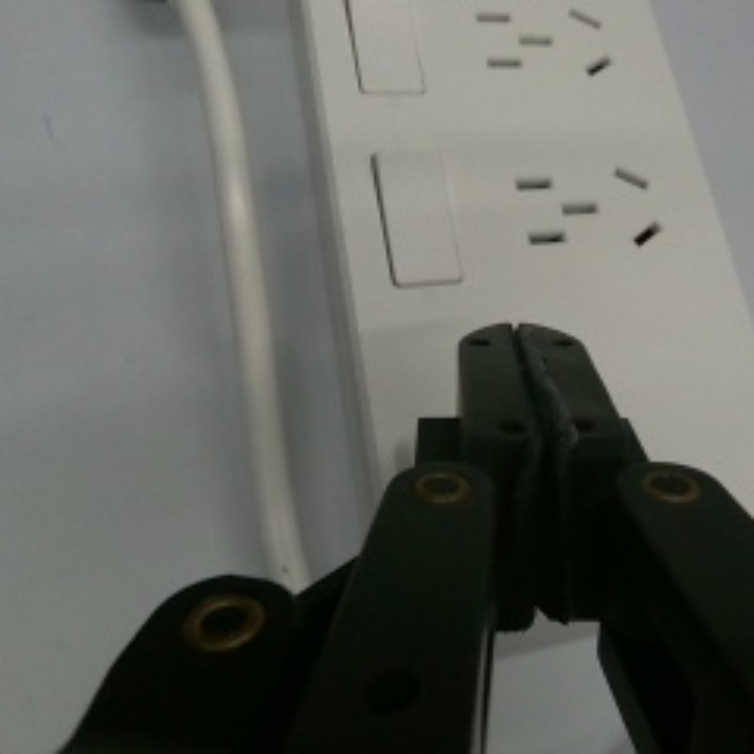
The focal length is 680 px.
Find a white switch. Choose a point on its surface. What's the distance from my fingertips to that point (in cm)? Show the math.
Where the fingertips would meet: at (530, 416), depth ≈ 11.2 cm
White switch: at (409, 171), depth ≈ 13.9 cm
Forward = object depth − fingertip depth = 13.9 − 11.2 = 2.7 cm
Right of the fingertips ≈ -2.2 cm
Down from the fingertips ≈ -4.9 cm
Distance = √(forward² + right² + down²) = √(2.7² + (-2.2)² + (-4.9)²) = 6.0 cm
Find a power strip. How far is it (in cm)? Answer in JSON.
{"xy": [519, 212], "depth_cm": 14.2}
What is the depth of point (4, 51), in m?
0.153
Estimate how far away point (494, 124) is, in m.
0.148
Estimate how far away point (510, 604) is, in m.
0.080
